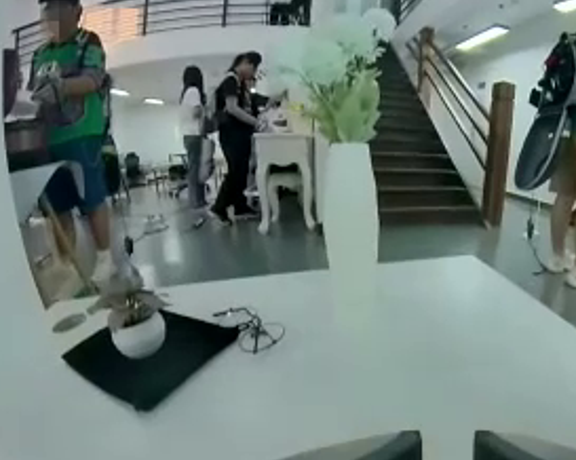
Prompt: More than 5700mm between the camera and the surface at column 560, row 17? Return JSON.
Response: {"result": false}

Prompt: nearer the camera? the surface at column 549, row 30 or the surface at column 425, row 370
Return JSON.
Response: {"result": "surface at column 425, row 370"}

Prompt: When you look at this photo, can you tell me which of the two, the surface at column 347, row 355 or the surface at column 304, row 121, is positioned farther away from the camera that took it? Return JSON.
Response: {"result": "surface at column 304, row 121"}

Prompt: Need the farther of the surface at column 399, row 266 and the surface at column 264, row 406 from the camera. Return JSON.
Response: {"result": "surface at column 399, row 266"}

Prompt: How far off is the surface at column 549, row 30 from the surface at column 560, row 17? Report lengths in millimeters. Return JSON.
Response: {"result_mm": 192}

